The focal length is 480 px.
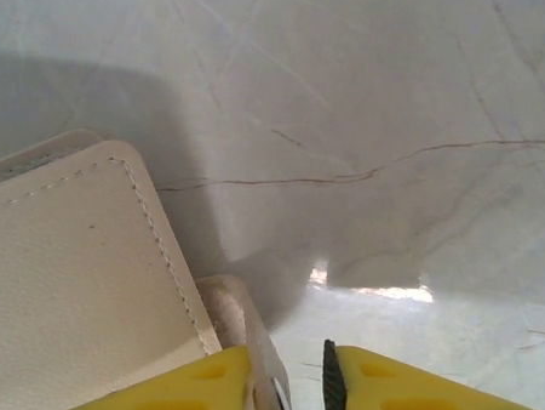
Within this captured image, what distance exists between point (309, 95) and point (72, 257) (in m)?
0.06

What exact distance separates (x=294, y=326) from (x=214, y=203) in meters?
0.04

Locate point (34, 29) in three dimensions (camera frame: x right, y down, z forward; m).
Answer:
(-0.048, -0.035, 0.096)

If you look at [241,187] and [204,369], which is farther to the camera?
[241,187]

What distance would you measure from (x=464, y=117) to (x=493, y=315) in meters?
0.05

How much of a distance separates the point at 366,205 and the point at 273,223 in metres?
0.02

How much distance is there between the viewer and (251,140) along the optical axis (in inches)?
3.89

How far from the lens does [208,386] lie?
2.93 inches

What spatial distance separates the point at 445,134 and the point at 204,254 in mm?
59

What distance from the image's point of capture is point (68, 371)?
0.312 ft

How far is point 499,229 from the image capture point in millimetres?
99

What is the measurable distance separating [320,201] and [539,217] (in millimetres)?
46

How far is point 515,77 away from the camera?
8.8cm

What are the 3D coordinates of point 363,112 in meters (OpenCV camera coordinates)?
(0.018, -0.018, 0.094)

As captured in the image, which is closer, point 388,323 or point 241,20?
point 241,20

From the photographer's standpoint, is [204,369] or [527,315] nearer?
[204,369]

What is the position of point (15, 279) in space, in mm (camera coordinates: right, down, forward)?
(-48, 14, 89)

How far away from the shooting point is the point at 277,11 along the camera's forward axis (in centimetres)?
8.9

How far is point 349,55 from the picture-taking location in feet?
0.30

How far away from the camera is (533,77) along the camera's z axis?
8.7 cm

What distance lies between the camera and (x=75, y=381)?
0.315 ft
